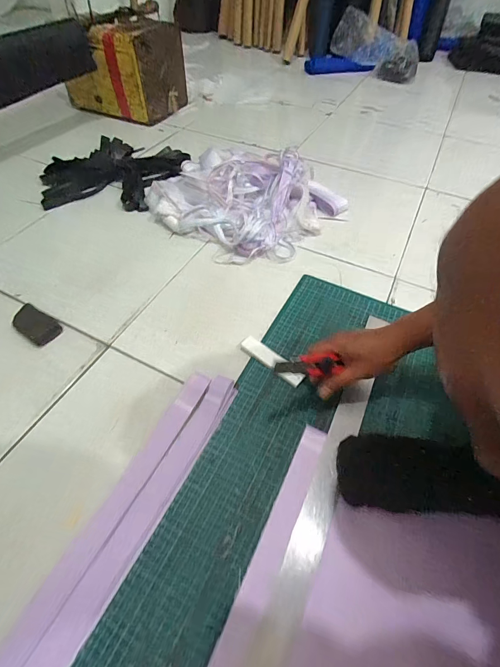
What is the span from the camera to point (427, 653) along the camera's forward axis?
33.2cm

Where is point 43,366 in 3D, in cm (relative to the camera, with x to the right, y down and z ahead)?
(-33.3, 5.3, 53.3)

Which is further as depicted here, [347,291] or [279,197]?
[279,197]

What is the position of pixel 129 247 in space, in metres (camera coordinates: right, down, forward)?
(-0.270, -0.195, 0.735)

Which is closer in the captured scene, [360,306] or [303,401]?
[303,401]

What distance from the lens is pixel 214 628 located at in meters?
0.35

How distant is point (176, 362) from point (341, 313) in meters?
0.31

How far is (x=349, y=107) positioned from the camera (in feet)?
3.86

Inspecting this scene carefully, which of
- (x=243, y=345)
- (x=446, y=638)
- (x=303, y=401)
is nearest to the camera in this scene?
(x=446, y=638)

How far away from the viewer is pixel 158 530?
398 millimetres

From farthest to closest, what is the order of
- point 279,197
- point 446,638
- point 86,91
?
point 86,91
point 279,197
point 446,638

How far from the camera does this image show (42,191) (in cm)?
80.0

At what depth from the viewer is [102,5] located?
1.47 meters

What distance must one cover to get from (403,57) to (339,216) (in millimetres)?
1204

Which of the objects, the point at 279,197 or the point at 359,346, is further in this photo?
the point at 279,197

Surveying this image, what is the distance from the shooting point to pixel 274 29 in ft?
5.00

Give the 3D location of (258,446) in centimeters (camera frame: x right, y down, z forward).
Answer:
(1.3, 15.9, 46.5)

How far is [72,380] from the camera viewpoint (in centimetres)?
51.5

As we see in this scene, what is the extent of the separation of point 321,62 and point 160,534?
1.84m

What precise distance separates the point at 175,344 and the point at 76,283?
0.26 m

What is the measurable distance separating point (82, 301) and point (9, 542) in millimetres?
387

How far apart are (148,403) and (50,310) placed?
11.01 inches

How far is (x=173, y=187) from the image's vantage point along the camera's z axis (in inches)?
30.45
